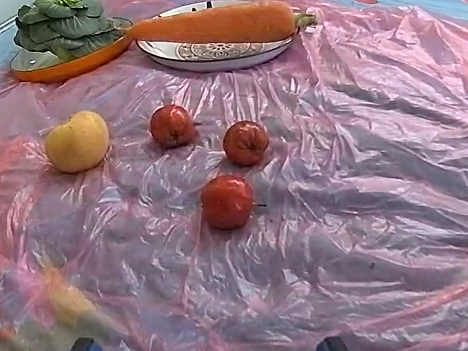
**Question:** Suppose the round red apple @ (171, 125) is rotated so it points at the red fruit @ (244, 140). Does it then point left or right in the camera's view?
**Answer:** Right.

**Question:** Moving a pointer rightward across the image, is the round red apple reached after the red fruit @ (244, 140)?
**Answer:** No.

